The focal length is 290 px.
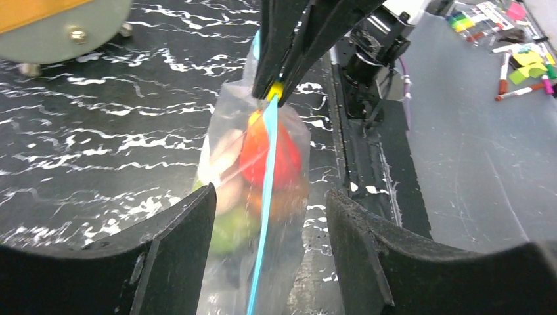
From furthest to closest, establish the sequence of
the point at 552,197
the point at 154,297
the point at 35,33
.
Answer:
the point at 552,197
the point at 35,33
the point at 154,297

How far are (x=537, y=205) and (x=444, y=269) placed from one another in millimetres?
611

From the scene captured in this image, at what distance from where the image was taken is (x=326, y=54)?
1.815 ft

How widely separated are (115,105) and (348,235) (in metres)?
0.440

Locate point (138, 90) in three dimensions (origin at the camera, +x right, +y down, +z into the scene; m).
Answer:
(-0.215, -0.111, 0.451)

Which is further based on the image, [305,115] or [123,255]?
[305,115]

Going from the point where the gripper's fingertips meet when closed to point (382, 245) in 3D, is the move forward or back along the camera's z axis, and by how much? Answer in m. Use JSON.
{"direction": "back", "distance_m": 0.072}

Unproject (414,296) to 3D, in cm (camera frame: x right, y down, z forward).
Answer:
(2.8, 2.7, 5.6)

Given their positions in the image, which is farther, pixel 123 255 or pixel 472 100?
pixel 472 100

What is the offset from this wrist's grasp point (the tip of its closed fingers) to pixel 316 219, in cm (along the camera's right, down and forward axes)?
(6.3, 6.6, 25.5)

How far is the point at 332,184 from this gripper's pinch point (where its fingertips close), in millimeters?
299

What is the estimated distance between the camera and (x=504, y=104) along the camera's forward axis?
57.7 centimetres

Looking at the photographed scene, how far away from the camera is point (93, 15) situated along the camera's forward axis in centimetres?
40.7

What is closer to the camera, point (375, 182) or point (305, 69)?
point (305, 69)

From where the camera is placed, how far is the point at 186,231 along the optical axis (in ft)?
0.337

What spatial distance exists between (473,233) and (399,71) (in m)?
0.326

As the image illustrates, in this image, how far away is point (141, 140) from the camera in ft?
1.359

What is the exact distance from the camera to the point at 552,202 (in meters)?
0.488

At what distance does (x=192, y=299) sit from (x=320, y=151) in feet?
1.199

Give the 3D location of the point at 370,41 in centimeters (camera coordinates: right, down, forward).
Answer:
(14.9, -18.2, 43.3)

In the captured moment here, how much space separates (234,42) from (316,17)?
0.413m

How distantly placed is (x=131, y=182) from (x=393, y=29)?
0.428 m

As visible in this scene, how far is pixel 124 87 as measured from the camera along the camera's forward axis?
1.472ft

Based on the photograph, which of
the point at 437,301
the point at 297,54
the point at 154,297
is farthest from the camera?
the point at 297,54

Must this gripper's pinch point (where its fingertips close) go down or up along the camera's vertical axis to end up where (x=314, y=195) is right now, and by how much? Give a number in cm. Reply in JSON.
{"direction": "down", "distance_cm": 3.3}

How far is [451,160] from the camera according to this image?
1.609 ft

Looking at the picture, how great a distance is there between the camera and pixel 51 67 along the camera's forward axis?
443 millimetres
